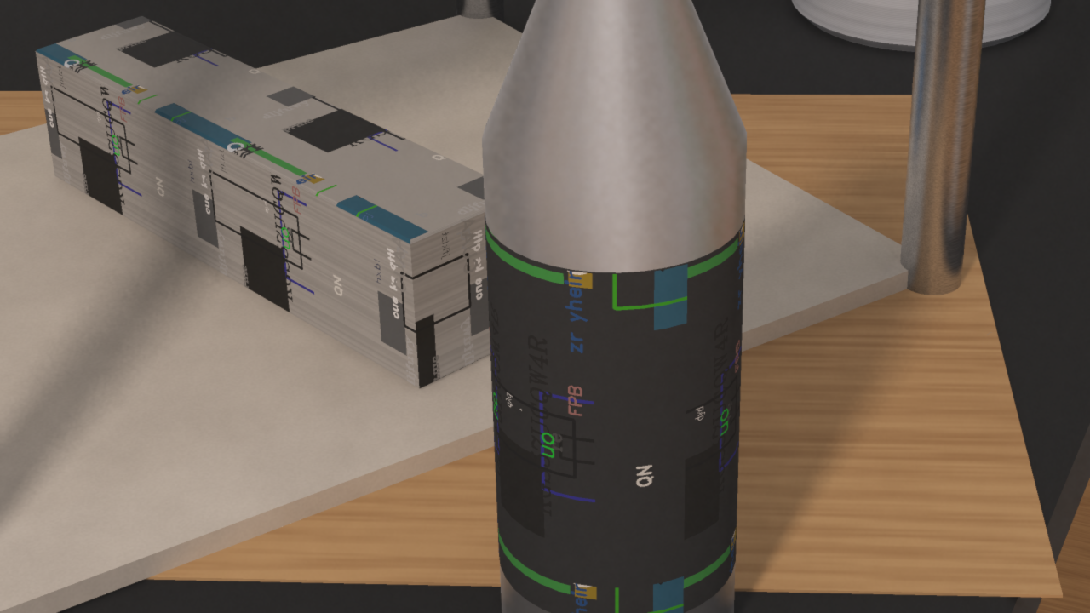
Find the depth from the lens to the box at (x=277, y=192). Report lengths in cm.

56.0 centimetres

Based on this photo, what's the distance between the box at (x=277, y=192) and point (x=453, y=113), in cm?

14.5 centimetres

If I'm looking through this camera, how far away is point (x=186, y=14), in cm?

79.9 centimetres

